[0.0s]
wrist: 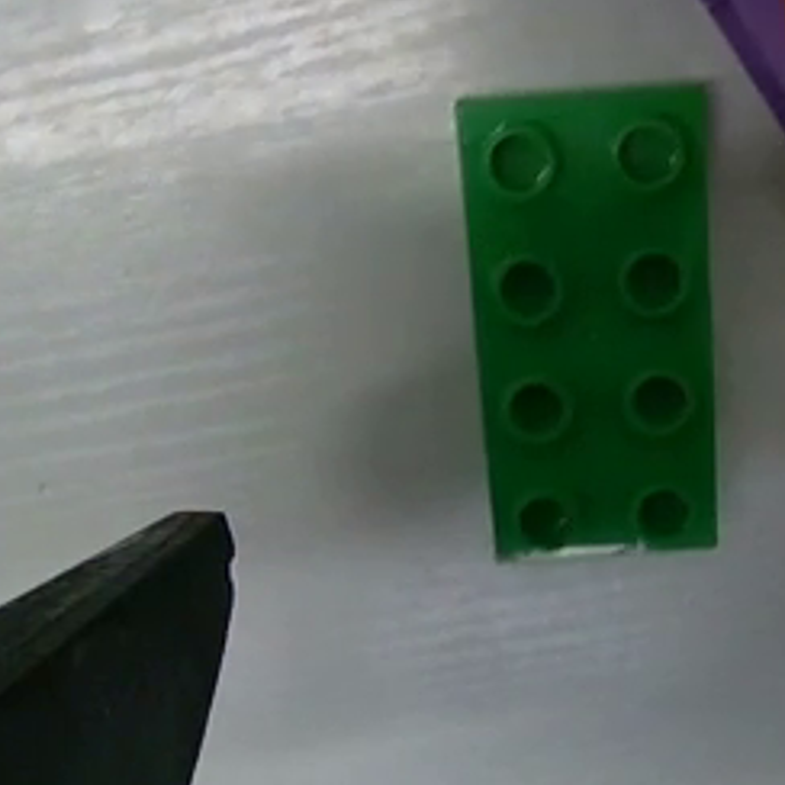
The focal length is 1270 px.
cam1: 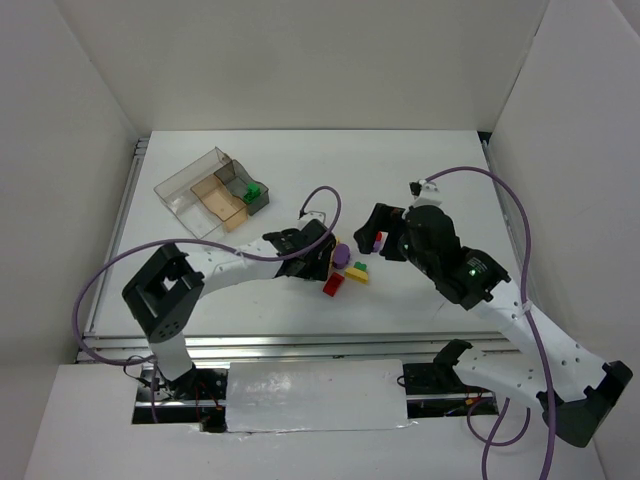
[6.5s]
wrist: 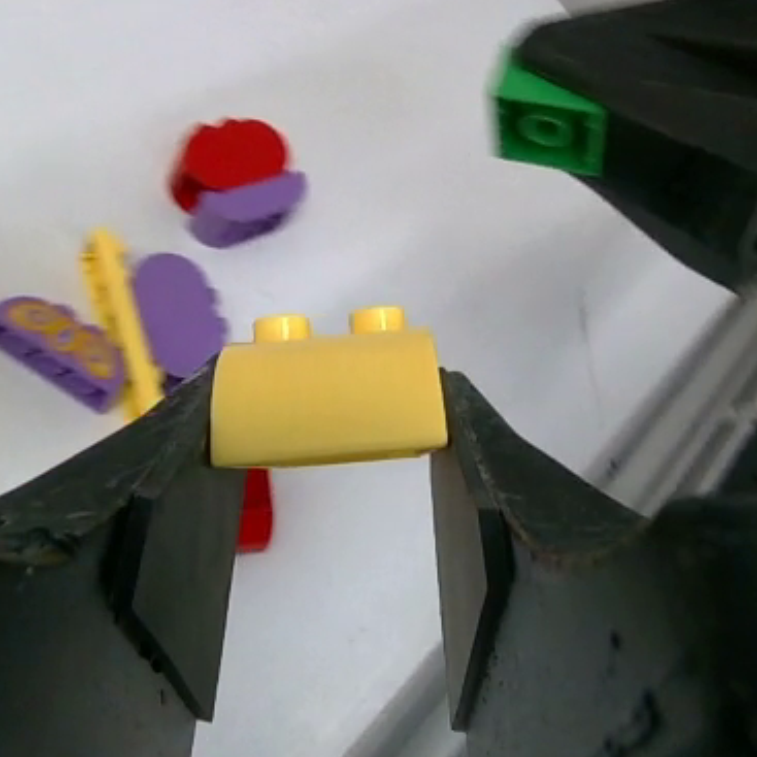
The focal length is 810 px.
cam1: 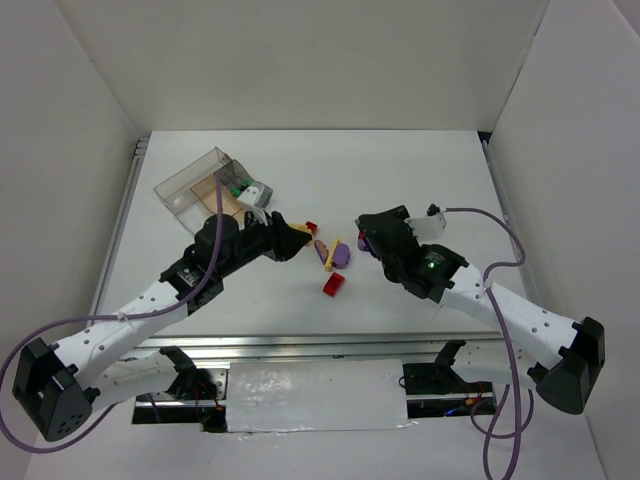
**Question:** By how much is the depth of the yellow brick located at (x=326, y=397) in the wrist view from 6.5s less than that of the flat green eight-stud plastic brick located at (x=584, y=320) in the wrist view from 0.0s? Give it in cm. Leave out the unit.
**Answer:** 5.0

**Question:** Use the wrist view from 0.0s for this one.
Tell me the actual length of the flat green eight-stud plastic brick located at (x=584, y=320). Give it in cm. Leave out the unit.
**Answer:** 6.2

